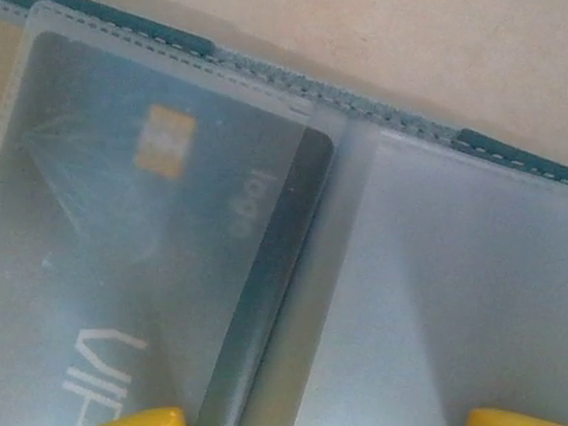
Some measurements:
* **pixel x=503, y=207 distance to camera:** 8 cm.
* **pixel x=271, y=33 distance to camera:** 10 cm.
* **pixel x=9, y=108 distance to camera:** 10 cm.
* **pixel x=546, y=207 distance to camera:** 8 cm.
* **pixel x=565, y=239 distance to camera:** 8 cm.
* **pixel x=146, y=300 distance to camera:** 9 cm.
